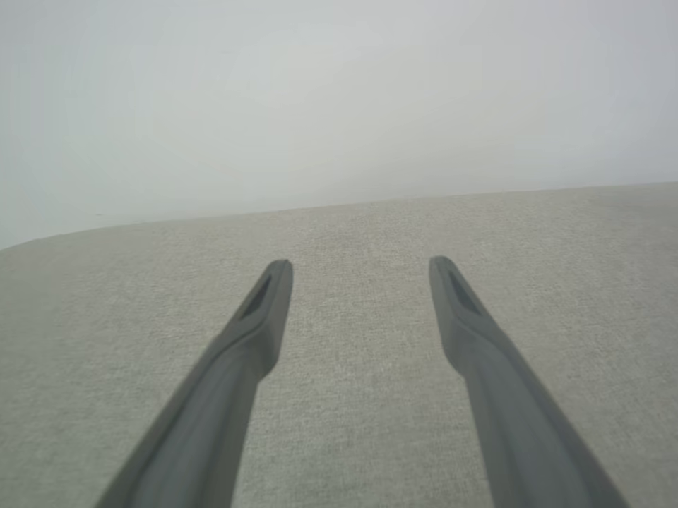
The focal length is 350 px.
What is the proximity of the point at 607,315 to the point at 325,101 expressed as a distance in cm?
45.3

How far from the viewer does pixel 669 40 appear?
17.78 inches

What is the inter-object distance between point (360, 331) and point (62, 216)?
643 millimetres

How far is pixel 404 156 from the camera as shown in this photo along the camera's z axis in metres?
0.561

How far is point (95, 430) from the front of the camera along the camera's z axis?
19.7 cm

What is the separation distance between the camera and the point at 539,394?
0.060m

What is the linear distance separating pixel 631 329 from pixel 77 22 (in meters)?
0.698

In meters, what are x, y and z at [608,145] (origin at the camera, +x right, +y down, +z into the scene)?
(0.477, -0.193, 0.547)

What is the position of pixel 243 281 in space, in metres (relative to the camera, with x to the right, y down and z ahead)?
(-0.077, 0.022, 0.293)

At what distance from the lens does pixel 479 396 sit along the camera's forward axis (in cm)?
6.9

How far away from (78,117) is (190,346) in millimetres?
491

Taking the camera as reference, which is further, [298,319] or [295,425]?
[298,319]

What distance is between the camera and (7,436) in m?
0.200

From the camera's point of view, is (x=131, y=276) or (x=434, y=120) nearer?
(x=131, y=276)

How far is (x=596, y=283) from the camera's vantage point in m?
0.243

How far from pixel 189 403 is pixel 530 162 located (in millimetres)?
645

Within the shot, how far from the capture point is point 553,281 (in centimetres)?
25.0

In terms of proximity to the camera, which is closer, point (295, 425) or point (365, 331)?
point (295, 425)

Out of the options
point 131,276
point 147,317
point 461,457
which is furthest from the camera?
point 131,276

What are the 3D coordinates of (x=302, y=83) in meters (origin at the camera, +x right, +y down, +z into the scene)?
(-0.052, -0.250, 0.502)

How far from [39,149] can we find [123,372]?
1.738ft

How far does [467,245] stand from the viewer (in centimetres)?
30.3

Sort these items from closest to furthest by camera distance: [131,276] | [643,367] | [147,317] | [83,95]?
[643,367] → [147,317] → [131,276] → [83,95]
